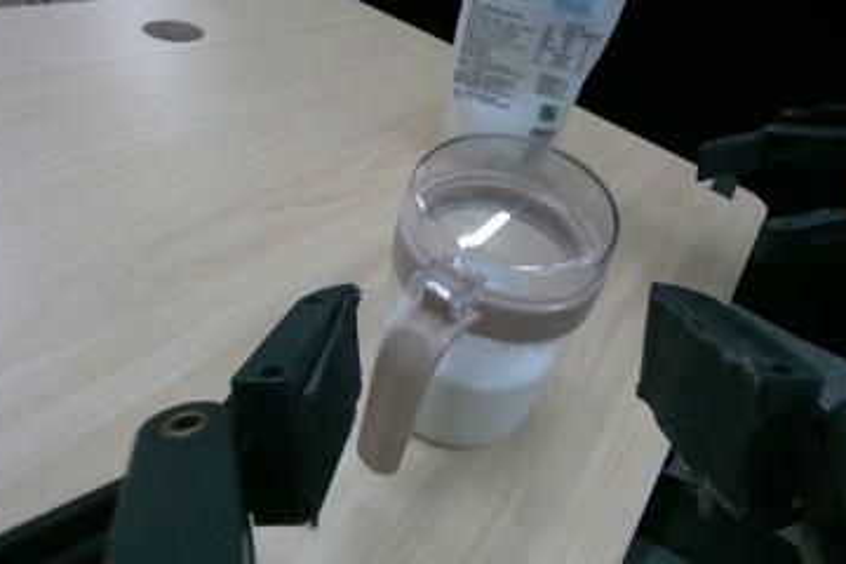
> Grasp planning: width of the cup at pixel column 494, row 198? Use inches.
2.5 inches wide.
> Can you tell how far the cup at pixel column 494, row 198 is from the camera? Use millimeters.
I'd say 210 millimeters.
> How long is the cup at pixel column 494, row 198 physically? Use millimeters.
I make the cup at pixel column 494, row 198 about 134 millimeters.
